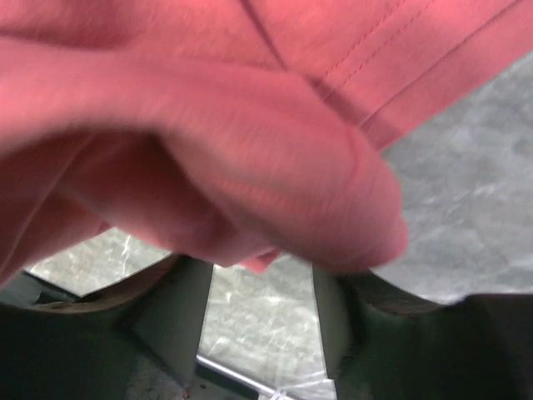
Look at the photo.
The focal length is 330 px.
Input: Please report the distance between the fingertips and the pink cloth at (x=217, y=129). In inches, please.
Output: approx 3.3 in
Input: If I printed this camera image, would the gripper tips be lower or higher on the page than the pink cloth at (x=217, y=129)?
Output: lower
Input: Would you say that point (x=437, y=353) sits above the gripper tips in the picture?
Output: no
